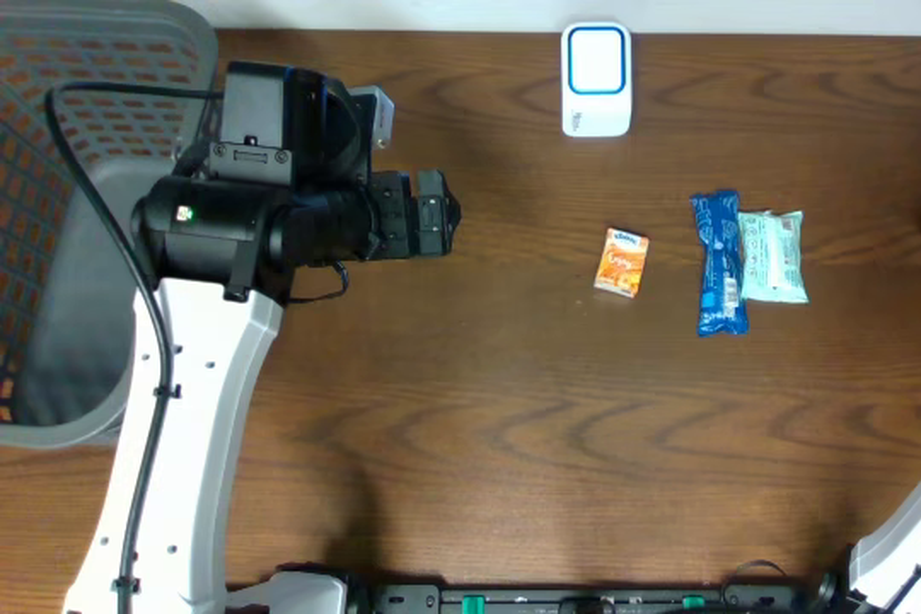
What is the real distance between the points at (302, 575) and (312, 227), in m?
0.36
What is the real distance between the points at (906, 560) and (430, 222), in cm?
46.9
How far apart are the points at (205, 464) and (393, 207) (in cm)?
24.5
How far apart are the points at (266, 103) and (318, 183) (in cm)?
8.7
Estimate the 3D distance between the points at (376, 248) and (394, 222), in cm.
2.6
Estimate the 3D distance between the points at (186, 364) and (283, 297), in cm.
7.3
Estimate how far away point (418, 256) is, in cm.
59.9
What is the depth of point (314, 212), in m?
0.47
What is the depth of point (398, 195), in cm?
57.4
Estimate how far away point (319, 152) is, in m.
0.51
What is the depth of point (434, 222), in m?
0.59
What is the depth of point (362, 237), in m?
0.57
